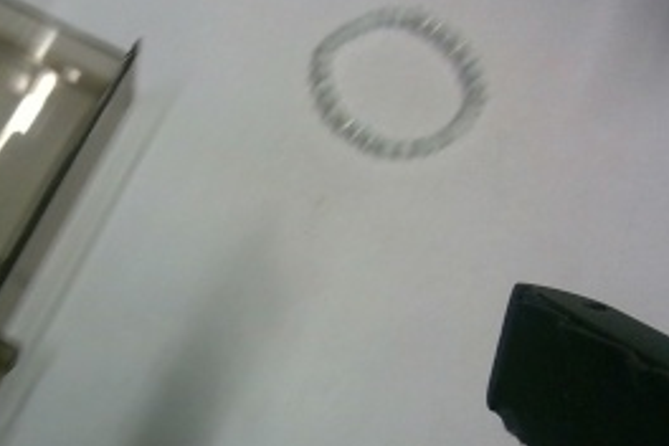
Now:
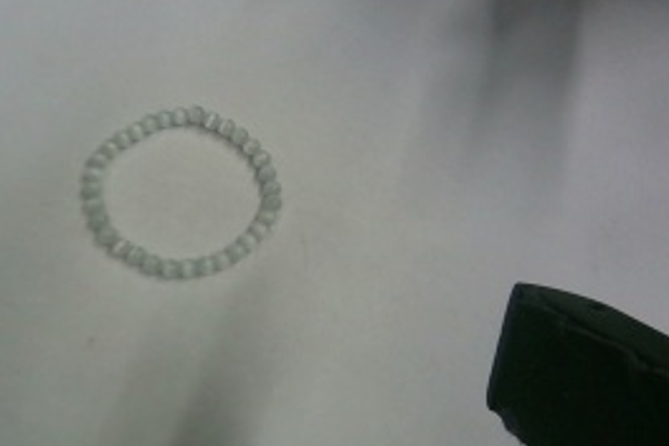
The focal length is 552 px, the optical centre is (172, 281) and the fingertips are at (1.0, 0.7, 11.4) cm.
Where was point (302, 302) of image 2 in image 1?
[497, 188]
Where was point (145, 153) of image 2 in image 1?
[366, 45]
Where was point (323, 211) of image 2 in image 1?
[519, 111]
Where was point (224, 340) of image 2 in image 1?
[426, 217]
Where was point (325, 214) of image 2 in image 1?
[521, 114]
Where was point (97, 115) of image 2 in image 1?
[328, 6]
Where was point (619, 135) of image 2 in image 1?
out of view
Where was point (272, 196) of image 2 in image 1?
[476, 93]
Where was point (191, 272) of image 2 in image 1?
[403, 153]
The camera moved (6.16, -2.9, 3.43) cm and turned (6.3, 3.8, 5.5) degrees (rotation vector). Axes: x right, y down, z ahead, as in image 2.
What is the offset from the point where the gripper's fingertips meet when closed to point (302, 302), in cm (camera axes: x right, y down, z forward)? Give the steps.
Match in image 1: (497, 188)
Lens distortion: small
Without the rotation = (497, 188) rotated by (-6.3, -3.8, -5.5) degrees = (438, 224)
Shift in x = 438 - 302 = 136 px
Pixels from centre = 438 - 172 = 266 px
Depth = (focal length * move right - pixels from centre * move ahead) / shift = (552 * 6.16 - 266 * 3.43) / 136 = (3400.32 - 912.38) / 136 = 2487.94 / 136 = 18.3 cm
Right of the camera = (x - centre x) * depth / focal length = (302 - 172) * 18.3 / 552 = 4.3 cm
Down from the camera = (y - centre y) * depth / focal length = (302 - 281) * 18.3 / 552 = 0.7 cm
Offset = (right, down, depth) - fingertips = (4.3, 0.7, 18.3) - (1.0, 0.7, 11.4) = (3.3, 0.0, 6.9) cm
Between the fingers? no
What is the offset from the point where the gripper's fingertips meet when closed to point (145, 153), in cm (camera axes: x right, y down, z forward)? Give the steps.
Match in image 1: (366, 45)
Lens distortion: small
Without the rotation = (366, 45) rotated by (-6.3, -3.8, -5.5) degrees = (300, 103)
Shift in x = 300 - 145 = 155 px
Pixels from centre = 300 - 172 = 128 px
Depth = (focal length * move right - pixels from centre * move ahead) / shift = (552 * 6.16 - 128 * 3.43) / 155 = (3400.32 - 439.04) / 155 = 2961.28 / 155 = 19.1 cm
Right of the camera = (x - centre x) * depth / focal length = (145 - 172) * 19.1 / 552 = -0.9 cm
Down from the camera = (y - centre y) * depth / focal length = (153 - 281) * 19.1 / 552 = -4.4 cm
Offset = (right, down, depth) - fingertips = (-0.9, -4.4, 19.1) - (1.0, 0.7, 11.4) = (-1.9, -5.1, 7.7) cm
Between the fingers? no
